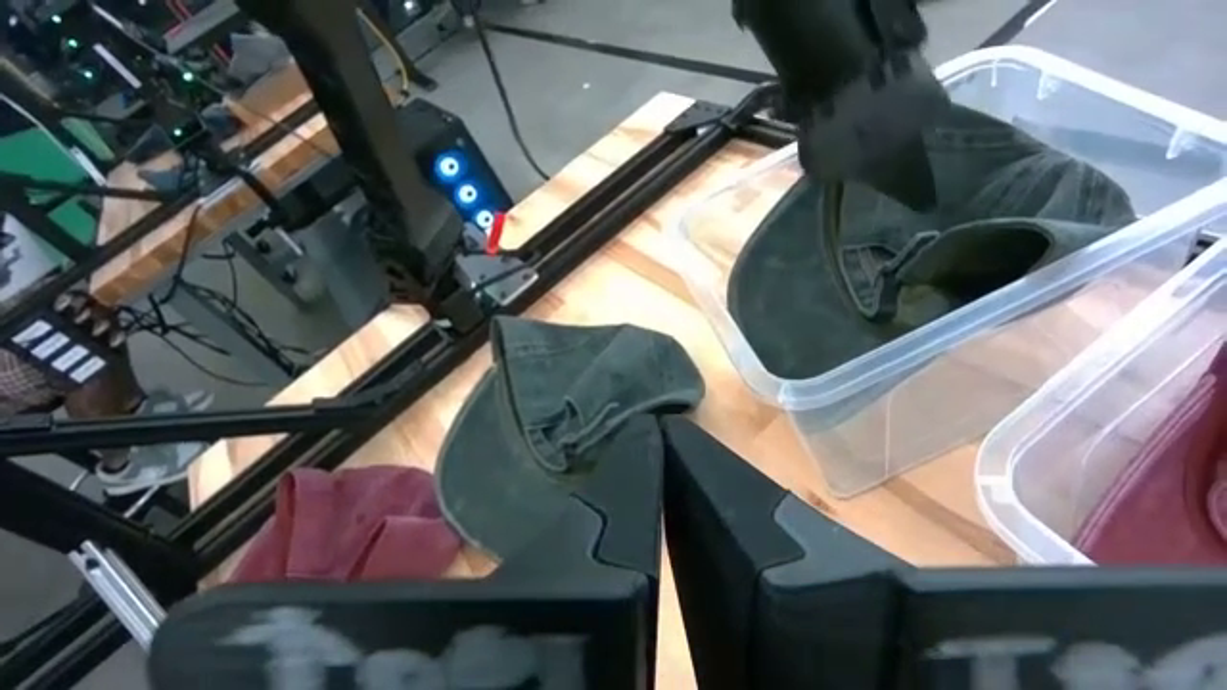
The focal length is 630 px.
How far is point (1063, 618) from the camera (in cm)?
3.4
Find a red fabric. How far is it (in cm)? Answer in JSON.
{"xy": [334, 526], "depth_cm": 52.8}
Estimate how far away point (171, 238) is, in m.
1.330
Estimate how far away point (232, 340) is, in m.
1.539
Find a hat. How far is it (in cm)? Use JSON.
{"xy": [578, 376], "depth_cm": 51.8}
